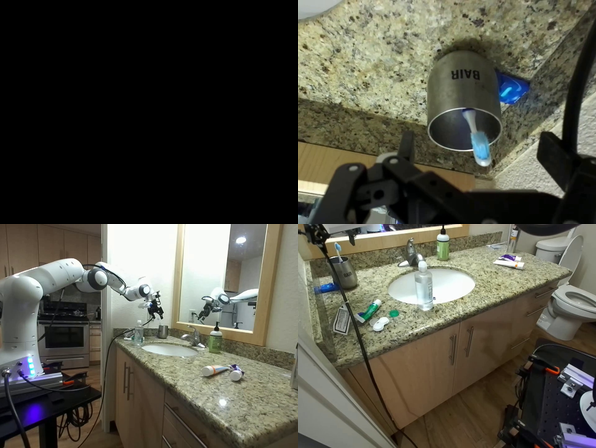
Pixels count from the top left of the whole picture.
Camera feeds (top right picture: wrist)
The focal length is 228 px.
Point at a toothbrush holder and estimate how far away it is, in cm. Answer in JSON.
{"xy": [464, 84], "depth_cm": 23.1}
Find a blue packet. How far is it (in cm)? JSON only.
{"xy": [513, 89], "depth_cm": 30.8}
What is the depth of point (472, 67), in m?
0.245
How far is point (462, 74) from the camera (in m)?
0.238
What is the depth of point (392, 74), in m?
0.330
